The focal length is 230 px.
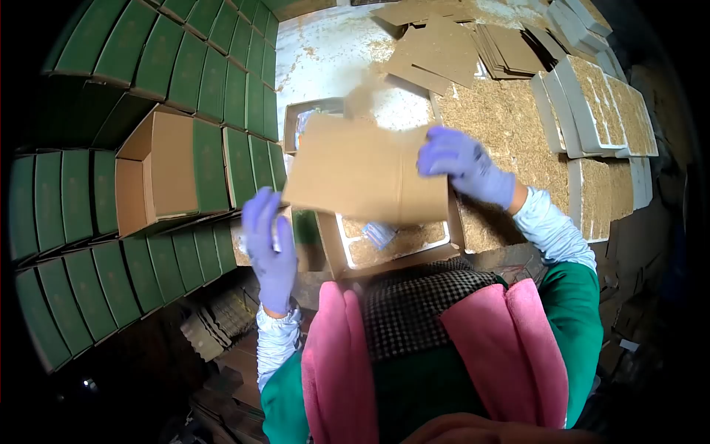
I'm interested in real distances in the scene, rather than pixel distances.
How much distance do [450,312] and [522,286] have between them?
9.7 cm

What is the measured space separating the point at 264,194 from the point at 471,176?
0.29 metres

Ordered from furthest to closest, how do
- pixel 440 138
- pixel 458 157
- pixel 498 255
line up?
pixel 498 255, pixel 440 138, pixel 458 157

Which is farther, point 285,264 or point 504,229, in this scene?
point 504,229

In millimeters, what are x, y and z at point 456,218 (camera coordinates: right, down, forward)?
(257, 7, 543)

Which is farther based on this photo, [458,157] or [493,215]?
[493,215]

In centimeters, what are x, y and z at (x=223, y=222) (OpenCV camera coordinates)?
(-45.4, 2.6, 68.5)

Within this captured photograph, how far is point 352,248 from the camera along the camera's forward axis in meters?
0.48

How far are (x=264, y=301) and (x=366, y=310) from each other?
0.509 ft

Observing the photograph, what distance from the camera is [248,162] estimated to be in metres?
0.50

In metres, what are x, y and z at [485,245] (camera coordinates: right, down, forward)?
(0.343, 0.079, 0.527)

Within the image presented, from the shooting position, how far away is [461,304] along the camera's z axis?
0.24m

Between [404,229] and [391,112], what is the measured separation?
35.4 centimetres

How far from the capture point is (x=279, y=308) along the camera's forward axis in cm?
30.6

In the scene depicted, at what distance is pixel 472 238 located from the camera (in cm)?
53.2

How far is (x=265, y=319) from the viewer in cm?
31.0

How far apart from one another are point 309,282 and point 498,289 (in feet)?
4.83

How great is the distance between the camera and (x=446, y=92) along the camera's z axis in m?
0.52

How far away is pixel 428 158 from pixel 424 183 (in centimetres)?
3.8

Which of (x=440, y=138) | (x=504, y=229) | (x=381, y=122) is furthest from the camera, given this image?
(x=381, y=122)

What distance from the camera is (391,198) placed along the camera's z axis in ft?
1.05

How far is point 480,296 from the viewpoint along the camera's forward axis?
0.782 ft

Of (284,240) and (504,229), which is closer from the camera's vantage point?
(284,240)
